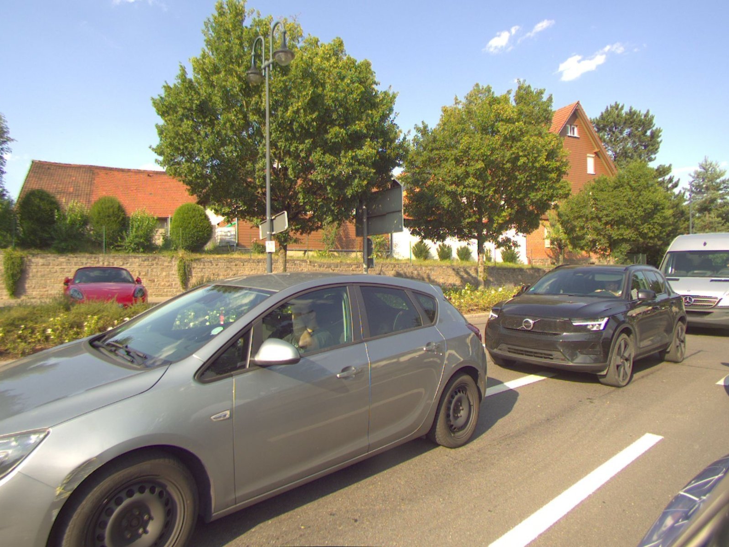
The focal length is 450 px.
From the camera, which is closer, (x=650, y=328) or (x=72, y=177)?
(x=650, y=328)

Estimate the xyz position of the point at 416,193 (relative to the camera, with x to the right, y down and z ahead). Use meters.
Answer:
(2.05, -3.08, 18.41)

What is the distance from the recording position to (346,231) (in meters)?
28.6

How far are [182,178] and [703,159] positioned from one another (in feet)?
164

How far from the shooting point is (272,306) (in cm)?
281

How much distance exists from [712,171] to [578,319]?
163 ft

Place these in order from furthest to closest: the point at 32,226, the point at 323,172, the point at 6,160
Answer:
1. the point at 6,160
2. the point at 32,226
3. the point at 323,172

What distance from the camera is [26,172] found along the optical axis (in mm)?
35288

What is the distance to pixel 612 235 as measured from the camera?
24413mm

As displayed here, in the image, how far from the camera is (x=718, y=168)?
1749 inches

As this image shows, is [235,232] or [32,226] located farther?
[235,232]

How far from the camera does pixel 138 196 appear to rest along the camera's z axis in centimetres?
3733

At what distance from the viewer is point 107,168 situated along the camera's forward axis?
39681 millimetres

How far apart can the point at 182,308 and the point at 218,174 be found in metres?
9.31

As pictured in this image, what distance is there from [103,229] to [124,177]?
2275 centimetres

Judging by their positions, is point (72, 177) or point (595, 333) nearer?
point (595, 333)

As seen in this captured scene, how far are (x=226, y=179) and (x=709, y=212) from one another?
48.5 meters

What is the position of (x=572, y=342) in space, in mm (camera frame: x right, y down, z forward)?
(2649, 841, 6013)

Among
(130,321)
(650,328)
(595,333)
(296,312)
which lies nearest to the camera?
(296,312)

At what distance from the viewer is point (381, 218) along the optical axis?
15.2 m

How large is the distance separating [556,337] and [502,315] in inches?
34.0

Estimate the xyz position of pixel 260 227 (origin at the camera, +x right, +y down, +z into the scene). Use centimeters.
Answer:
(-267, -112, 1134)

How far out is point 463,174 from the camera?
1682cm
